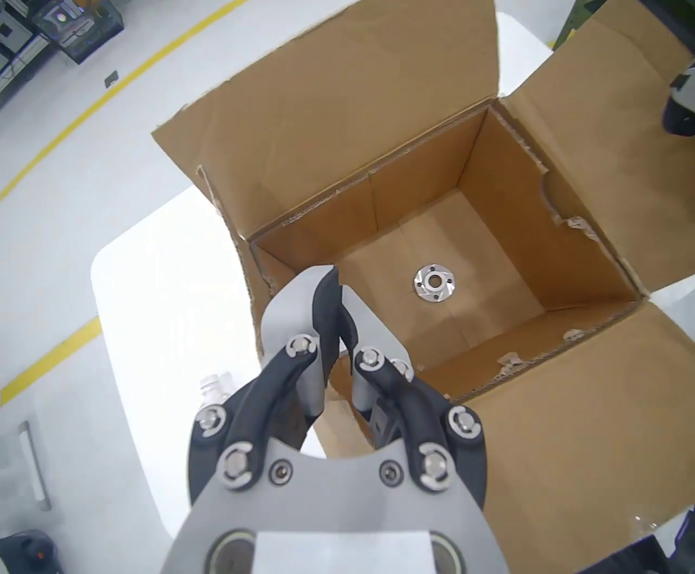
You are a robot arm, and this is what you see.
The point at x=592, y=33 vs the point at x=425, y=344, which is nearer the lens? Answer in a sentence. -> Of the point at x=592, y=33 and the point at x=425, y=344, the one in front from the camera's view is the point at x=592, y=33.
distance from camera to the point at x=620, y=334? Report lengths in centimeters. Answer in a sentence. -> The distance from the camera to the point at x=620, y=334 is 19.2cm.
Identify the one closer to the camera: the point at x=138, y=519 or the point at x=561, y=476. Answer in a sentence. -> Checking the point at x=138, y=519 against the point at x=561, y=476, the one with less depth is the point at x=561, y=476.
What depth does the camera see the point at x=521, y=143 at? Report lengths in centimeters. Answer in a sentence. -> The point at x=521, y=143 has a depth from the camera of 24.6cm.
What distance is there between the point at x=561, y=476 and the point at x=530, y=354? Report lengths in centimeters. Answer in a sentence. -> Taking depth into account, the point at x=561, y=476 and the point at x=530, y=354 are 9.4cm apart.
